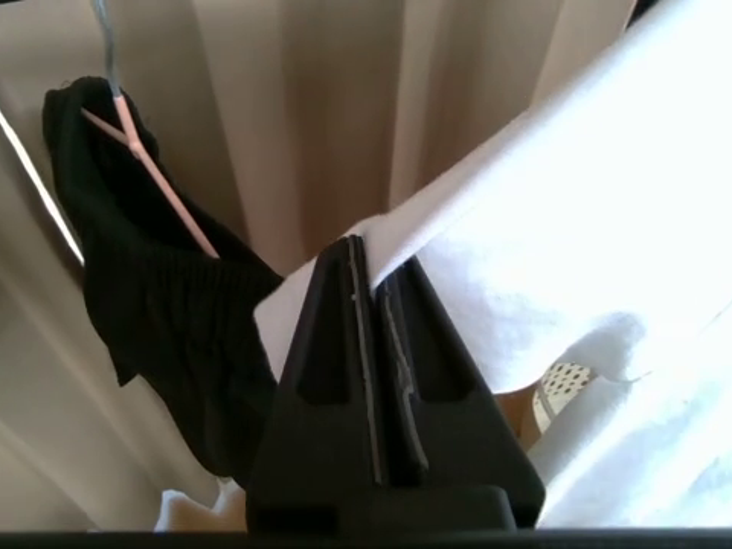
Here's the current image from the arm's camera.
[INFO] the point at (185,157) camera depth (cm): 53.2
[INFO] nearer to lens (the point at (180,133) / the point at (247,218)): point at (180,133)
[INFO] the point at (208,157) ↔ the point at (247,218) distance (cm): 10.9
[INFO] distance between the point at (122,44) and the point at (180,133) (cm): 10.4
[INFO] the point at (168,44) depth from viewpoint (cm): 44.4
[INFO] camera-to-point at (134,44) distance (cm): 43.1
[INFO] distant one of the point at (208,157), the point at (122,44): point at (208,157)
